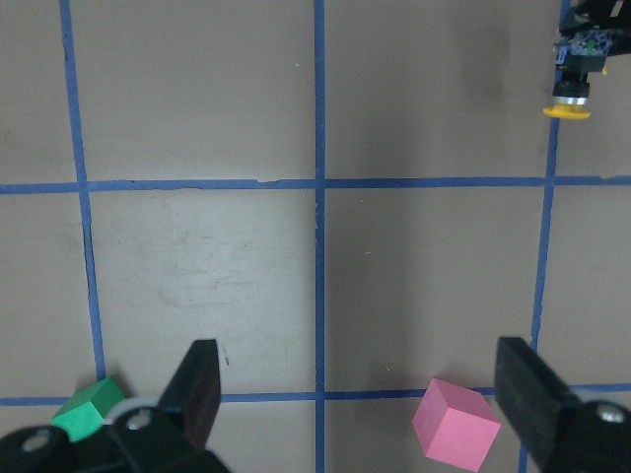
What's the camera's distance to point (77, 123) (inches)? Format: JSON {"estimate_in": 17.8}
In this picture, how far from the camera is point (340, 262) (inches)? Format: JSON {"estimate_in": 19.2}
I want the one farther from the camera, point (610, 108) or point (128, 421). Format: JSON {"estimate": "point (610, 108)"}
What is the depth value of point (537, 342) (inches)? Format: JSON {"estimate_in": 20.3}
